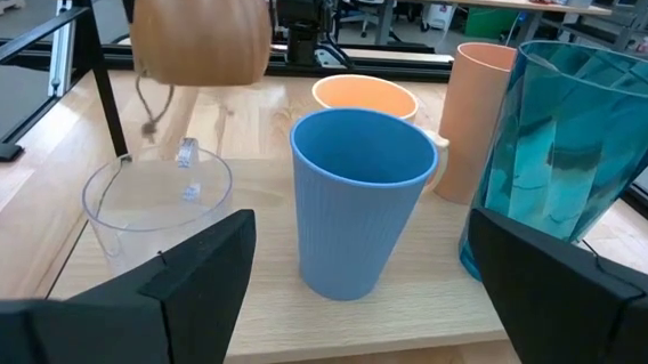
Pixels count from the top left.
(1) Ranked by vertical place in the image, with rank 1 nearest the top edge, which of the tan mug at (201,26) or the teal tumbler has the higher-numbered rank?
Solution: the teal tumbler
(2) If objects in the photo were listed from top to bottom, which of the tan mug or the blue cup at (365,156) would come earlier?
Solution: the tan mug
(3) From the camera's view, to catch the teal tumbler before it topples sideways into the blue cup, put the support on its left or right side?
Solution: left
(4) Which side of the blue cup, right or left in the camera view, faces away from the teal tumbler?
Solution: left
